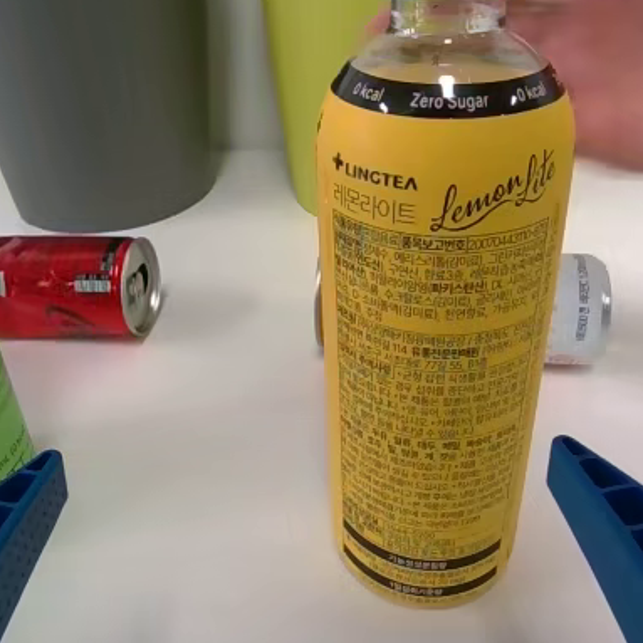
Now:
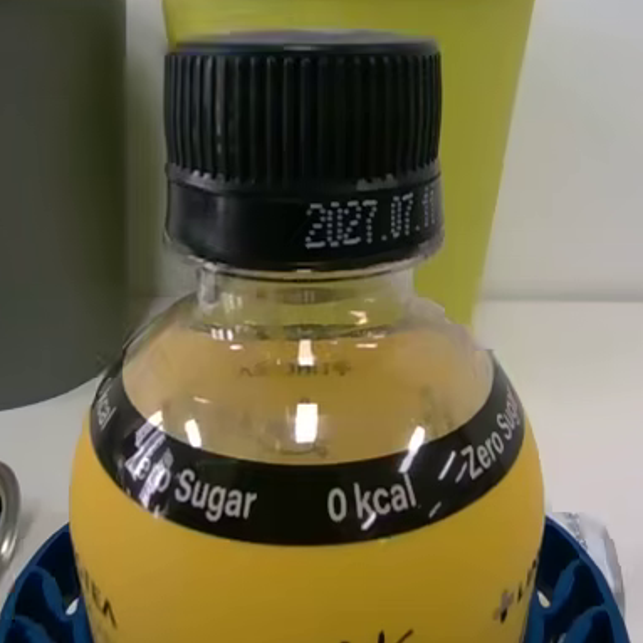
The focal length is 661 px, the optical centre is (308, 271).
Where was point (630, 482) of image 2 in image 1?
[632, 262]
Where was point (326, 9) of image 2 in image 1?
out of view
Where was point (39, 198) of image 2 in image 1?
[146, 49]
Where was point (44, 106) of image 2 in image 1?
out of view
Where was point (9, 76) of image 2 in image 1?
out of view
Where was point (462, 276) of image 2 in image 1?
hidden
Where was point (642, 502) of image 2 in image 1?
[640, 274]
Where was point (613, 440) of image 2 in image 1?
[622, 236]
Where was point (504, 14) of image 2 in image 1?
out of view
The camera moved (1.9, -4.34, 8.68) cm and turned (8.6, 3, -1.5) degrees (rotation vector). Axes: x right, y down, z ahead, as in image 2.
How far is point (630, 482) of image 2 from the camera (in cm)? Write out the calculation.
Match in image 1: (632, 262)
Lens distortion: small
With the camera's turn undone = (632, 262) rotated by (-8.6, -3, 1.5) degrees = (592, 369)
Shift in y = 369 − 482 = -113 px
Pixels from centre = 369 − 271 = 98 px
Depth = (focal length × move down − pixels from centre × move ahead) ÷ shift = (661 × (-4.34) − 98 × 8.68) ÷ (-113) = (-2868.74 − 850.64) ÷ (-113) = -3719.38 ÷ (-113) = 32.9 cm
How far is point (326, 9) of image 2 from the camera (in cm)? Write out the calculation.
Match in image 1: out of view, so can't triangulate
Depth by eye ≈ 26.9 cm
